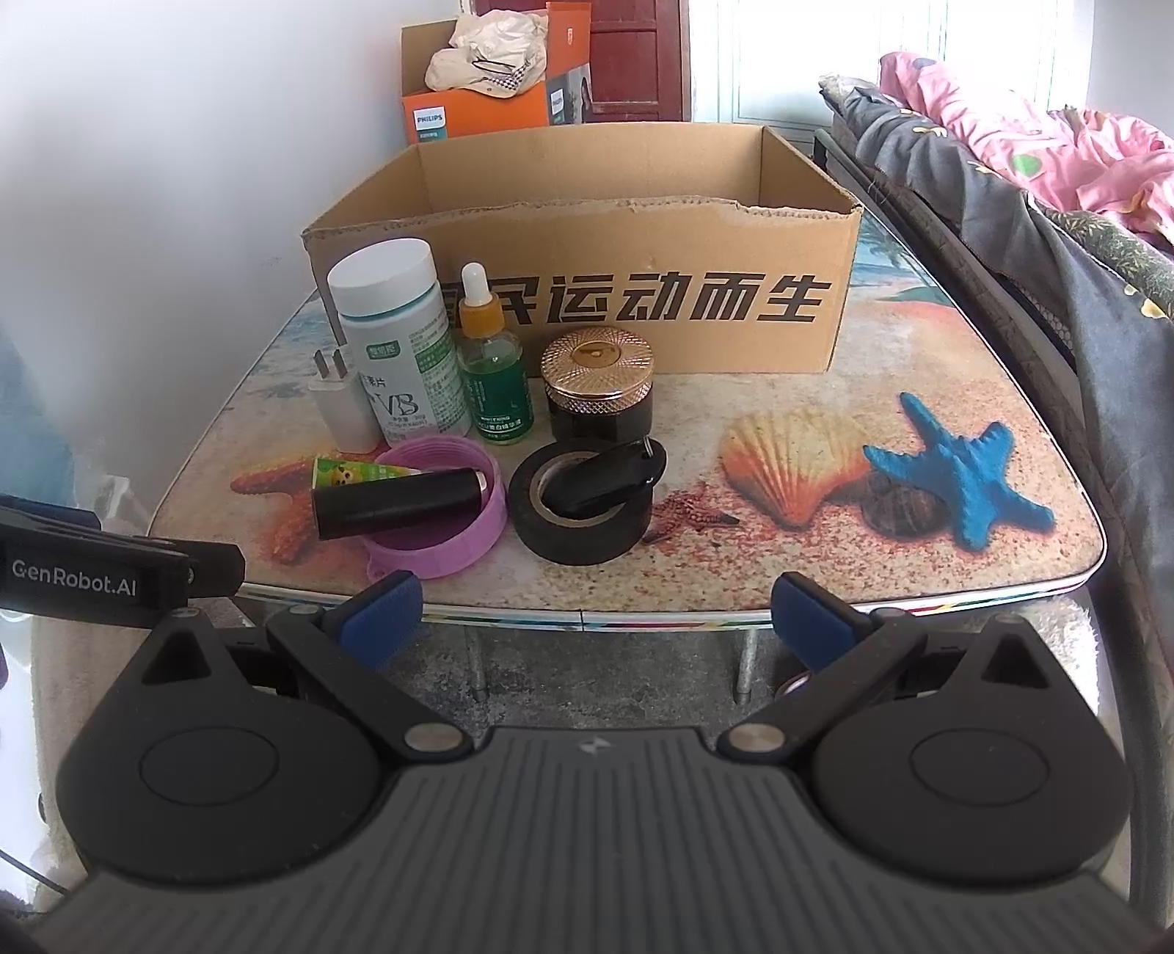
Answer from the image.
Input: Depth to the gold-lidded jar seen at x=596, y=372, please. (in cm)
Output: 25.8cm
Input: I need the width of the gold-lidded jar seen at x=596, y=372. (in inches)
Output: 2.0in
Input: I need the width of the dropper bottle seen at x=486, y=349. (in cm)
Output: 3.1cm
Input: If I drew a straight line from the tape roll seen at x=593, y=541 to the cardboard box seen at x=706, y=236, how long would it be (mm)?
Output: 157mm
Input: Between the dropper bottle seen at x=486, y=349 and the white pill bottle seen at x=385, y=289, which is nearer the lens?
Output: The white pill bottle
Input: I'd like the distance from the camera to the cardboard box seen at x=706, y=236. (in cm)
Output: 25.5cm
